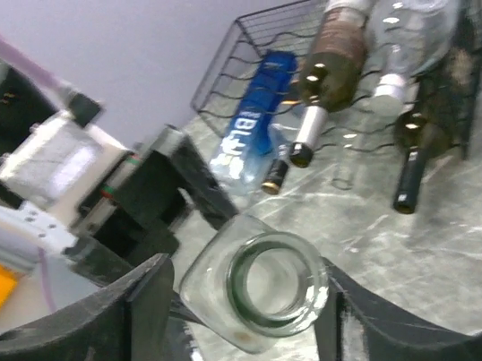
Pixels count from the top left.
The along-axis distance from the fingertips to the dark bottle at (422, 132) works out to 11.5 inches.
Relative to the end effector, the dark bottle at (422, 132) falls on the right.
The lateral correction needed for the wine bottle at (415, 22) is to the right.
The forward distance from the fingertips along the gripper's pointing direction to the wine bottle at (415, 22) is 13.1 inches.
